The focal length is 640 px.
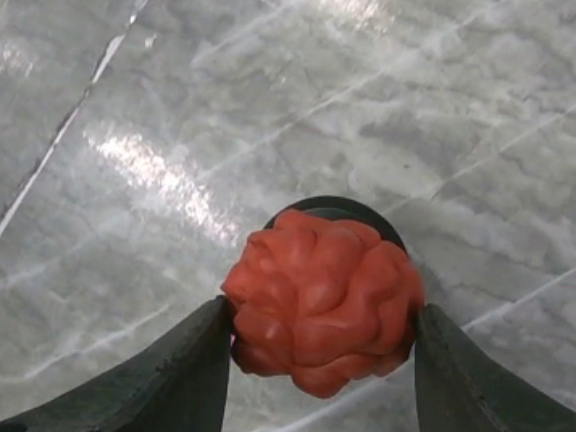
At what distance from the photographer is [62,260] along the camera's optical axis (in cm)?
20.0

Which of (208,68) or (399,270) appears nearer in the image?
(399,270)

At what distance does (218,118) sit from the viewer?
0.18 metres

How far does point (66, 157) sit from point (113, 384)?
114 mm

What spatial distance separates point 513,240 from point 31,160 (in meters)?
0.14

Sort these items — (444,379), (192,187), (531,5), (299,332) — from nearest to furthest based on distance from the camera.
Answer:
(444,379) < (299,332) < (531,5) < (192,187)

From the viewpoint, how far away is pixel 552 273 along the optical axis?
173mm

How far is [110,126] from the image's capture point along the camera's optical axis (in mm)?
191

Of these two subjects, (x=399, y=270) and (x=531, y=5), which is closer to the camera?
(x=399, y=270)

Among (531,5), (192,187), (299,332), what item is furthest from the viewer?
(192,187)

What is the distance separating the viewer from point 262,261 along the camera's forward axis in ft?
0.45

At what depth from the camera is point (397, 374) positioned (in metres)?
0.18

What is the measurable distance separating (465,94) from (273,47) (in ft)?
0.18

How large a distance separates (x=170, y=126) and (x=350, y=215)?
6.0 centimetres

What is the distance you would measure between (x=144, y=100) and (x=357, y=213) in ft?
0.23

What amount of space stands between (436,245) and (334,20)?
6.9cm

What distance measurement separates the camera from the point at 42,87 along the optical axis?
0.19m

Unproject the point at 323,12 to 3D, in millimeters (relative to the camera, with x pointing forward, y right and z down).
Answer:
(176, 10, -56)

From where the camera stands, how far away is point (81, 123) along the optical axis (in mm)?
193

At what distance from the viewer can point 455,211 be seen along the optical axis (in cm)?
17.6

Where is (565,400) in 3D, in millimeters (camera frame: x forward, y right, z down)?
(176, 81, 54)

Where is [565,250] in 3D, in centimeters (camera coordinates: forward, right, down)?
(17.1, 7.8, 1.0)

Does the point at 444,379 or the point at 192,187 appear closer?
the point at 444,379
